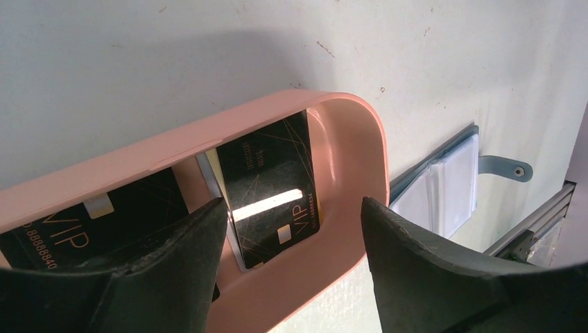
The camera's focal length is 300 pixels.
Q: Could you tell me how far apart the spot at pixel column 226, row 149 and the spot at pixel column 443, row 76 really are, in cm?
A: 19.7
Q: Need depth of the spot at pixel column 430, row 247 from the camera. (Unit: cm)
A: 8.4
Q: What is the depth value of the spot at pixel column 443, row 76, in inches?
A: 9.6
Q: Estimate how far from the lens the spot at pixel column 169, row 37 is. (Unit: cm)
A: 12.4
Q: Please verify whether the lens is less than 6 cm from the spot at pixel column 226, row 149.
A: no
